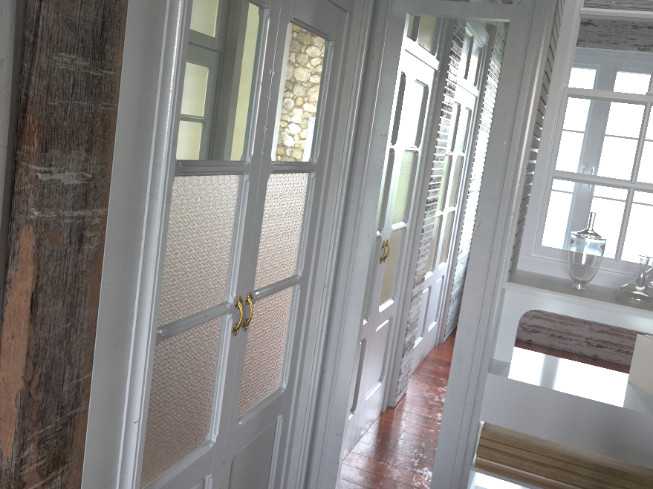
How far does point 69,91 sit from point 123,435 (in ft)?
2.49

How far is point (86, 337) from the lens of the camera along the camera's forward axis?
1.27 m

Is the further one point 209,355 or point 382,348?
point 382,348

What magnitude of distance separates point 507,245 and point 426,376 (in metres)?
2.63

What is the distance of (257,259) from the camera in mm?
2021

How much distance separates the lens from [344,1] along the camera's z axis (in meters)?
2.24

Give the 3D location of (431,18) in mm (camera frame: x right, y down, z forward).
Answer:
(573, -1225, 3524)

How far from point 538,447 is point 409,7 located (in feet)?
5.56

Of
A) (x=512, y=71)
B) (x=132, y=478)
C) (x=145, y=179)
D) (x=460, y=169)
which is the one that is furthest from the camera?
(x=460, y=169)

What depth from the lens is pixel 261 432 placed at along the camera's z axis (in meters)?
2.36

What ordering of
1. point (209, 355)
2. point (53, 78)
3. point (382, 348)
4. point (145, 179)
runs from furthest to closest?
point (382, 348) → point (209, 355) → point (145, 179) → point (53, 78)

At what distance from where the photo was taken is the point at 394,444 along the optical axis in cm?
370

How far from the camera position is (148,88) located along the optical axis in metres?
1.29

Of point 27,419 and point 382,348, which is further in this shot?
point 382,348

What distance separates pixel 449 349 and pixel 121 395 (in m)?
4.43

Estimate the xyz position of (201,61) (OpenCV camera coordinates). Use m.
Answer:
(-0.30, -0.44, 1.55)

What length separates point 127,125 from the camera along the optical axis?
125 cm

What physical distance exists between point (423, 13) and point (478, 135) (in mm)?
3160

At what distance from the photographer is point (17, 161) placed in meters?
1.09

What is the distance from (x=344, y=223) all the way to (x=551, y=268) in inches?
33.7

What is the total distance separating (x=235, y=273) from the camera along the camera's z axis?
1919 mm

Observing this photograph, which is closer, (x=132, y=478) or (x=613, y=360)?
(x=132, y=478)

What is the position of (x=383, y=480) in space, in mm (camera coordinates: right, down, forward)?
(282, 1163, 3304)
